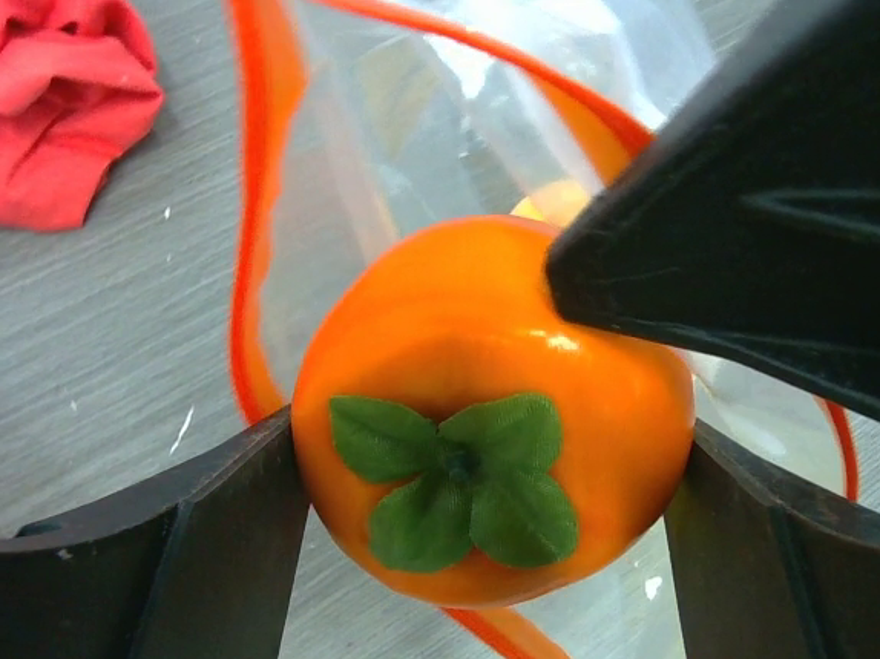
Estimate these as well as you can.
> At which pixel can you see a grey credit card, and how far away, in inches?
no grey credit card visible
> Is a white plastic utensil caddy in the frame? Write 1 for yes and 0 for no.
0
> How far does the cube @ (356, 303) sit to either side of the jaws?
no cube in this image
